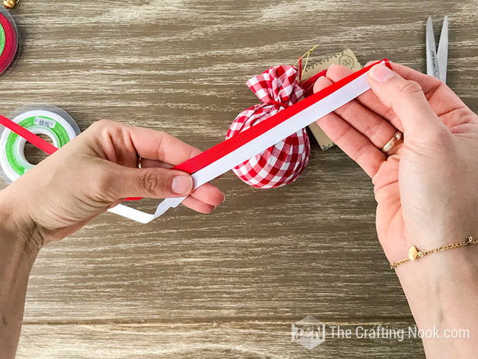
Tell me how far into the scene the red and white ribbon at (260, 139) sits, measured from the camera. roughly 45.2 cm
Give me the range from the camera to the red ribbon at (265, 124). roughly 45.4 cm
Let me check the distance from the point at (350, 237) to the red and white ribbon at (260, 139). roughly 13.4 cm
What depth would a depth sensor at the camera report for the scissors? roughly 51.5 cm
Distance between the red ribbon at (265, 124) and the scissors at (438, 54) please roughly 18.9 cm
